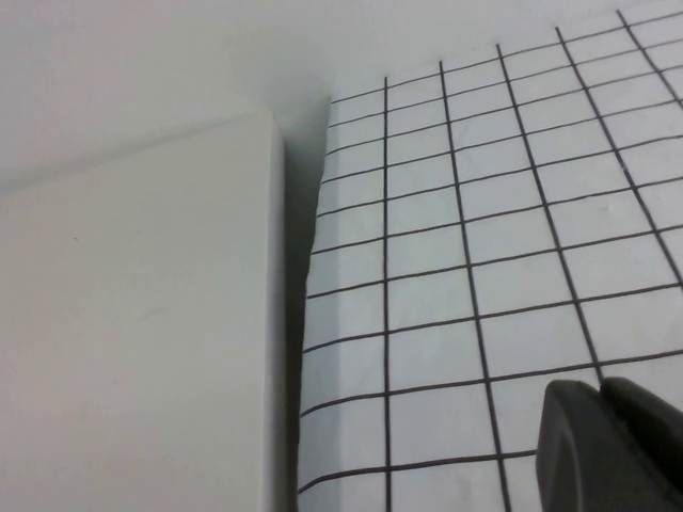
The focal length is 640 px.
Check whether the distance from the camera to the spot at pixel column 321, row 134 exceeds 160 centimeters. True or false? False
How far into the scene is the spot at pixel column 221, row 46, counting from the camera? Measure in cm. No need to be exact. The spot at pixel column 221, row 46 lies at roughly 58 centimeters from the camera.
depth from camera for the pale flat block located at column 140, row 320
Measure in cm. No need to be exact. The pale flat block located at column 140, row 320 lies at roughly 45 centimeters from the camera.
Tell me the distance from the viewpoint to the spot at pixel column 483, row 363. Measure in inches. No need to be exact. The distance between the lens and the spot at pixel column 483, row 363 is 13 inches.
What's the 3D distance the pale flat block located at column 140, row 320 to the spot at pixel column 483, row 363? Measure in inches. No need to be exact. The direct distance between the pale flat block located at column 140, row 320 and the spot at pixel column 483, row 363 works out to 10 inches.
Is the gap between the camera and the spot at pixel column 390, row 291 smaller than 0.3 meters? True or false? False
